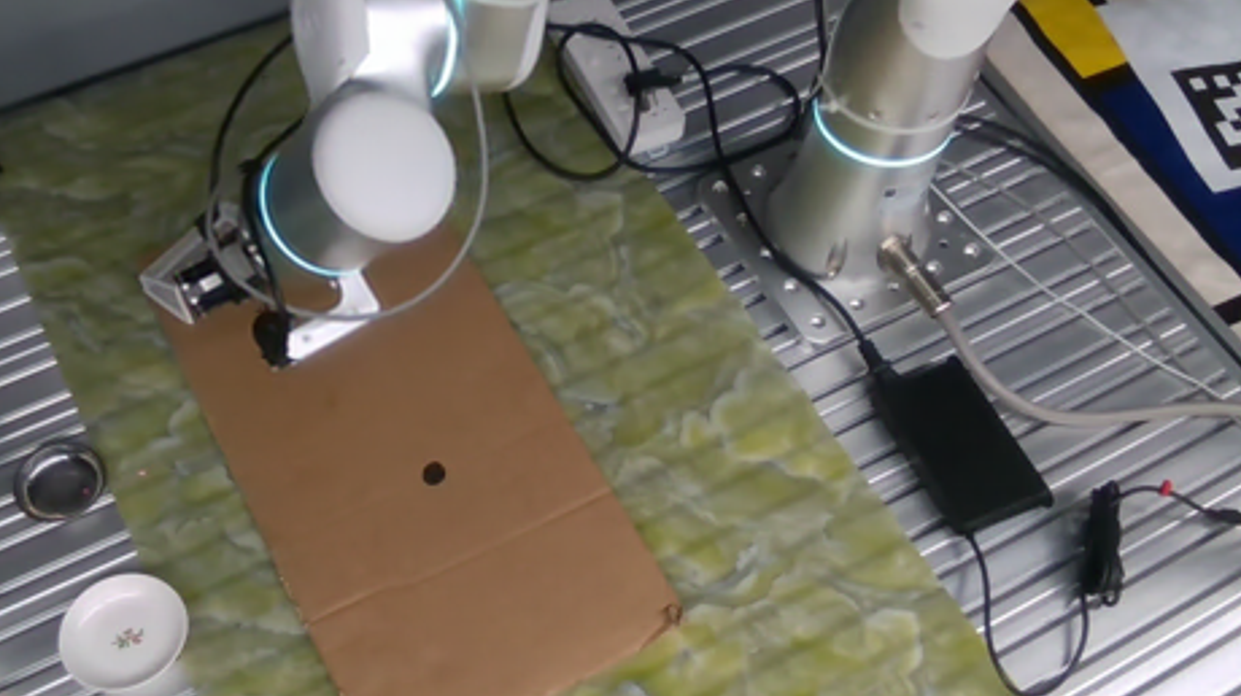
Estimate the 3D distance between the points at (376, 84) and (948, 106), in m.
0.521
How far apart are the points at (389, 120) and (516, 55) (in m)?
0.166
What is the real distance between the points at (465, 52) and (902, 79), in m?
0.370
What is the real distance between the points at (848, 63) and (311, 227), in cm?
48.2
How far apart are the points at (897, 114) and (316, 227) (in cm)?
50.6
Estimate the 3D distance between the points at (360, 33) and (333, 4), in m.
0.027
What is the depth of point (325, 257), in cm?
87.9
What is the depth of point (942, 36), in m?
0.959
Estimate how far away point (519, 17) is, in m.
0.863
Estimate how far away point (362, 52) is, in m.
0.805
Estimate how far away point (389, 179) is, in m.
0.763
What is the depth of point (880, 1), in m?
0.966
